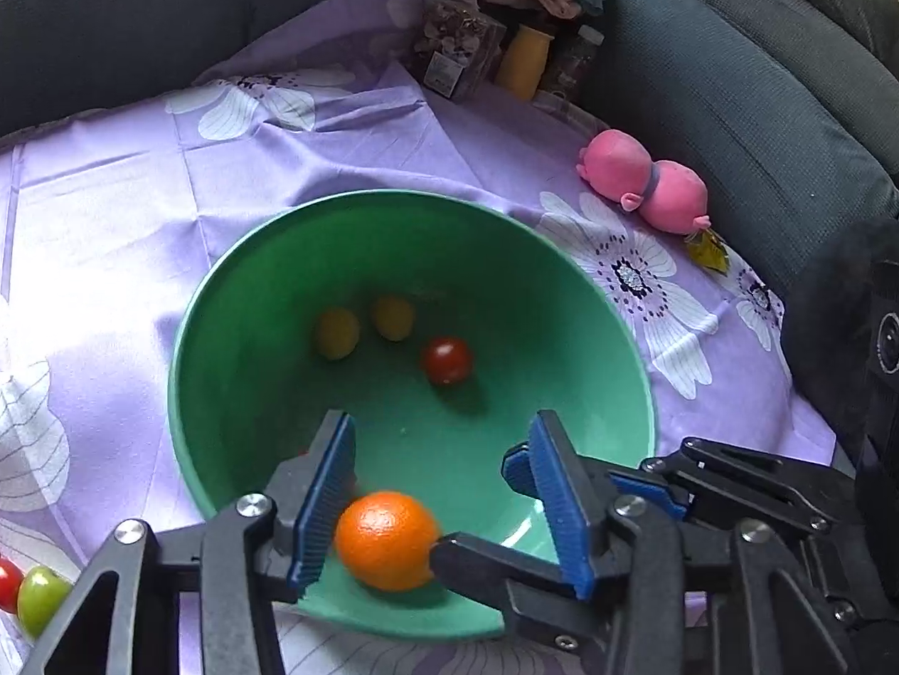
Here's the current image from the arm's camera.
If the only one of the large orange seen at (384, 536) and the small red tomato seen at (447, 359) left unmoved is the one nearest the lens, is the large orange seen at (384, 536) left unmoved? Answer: yes
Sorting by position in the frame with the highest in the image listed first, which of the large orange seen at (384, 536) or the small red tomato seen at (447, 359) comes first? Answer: the small red tomato
